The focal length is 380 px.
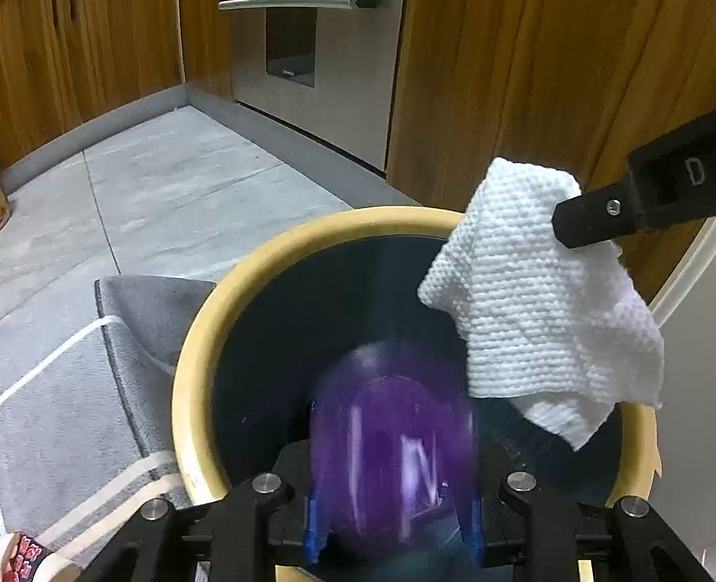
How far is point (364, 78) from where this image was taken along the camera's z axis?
0.524 metres

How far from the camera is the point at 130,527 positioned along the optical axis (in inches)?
2.24

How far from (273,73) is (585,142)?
64.9 centimetres

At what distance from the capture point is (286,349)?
24.8 centimetres

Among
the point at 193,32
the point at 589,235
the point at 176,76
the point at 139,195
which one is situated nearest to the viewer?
the point at 589,235

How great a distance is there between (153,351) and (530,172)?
0.974 feet

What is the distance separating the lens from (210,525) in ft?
0.220

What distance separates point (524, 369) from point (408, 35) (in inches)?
18.35

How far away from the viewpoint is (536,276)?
0.477 ft

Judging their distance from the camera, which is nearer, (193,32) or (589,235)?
(589,235)

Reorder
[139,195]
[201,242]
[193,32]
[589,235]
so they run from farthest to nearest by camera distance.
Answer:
1. [193,32]
2. [139,195]
3. [201,242]
4. [589,235]

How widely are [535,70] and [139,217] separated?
77.3 cm

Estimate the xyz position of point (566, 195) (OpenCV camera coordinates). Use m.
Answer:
(0.082, -0.040, 0.132)

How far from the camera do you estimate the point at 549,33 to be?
28.6cm

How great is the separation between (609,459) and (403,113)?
0.498 m

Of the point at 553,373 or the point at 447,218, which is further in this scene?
the point at 447,218

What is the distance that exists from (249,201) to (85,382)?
603mm

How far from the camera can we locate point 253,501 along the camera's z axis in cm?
6.9

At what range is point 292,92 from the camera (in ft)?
2.266

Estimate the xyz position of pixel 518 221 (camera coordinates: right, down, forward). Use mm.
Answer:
(66, -30, 146)

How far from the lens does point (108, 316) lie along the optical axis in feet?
0.748

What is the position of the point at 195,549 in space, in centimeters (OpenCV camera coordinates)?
(-3.7, 5.4, 6.2)

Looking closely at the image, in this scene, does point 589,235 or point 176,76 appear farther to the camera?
point 176,76
